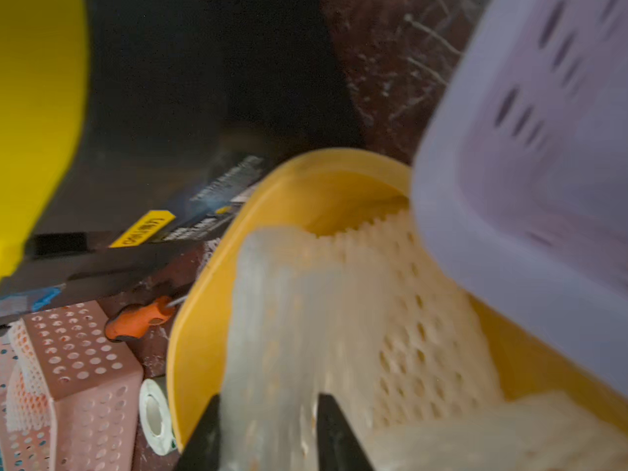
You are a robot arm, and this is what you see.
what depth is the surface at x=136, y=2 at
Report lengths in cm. About 5.7 cm
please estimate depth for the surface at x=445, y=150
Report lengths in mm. About 66 mm
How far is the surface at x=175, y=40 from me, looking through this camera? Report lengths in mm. About 62 mm
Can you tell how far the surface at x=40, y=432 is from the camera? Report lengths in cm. About 45.7 cm
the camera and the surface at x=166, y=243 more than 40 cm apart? No
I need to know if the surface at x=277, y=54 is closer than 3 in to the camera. No
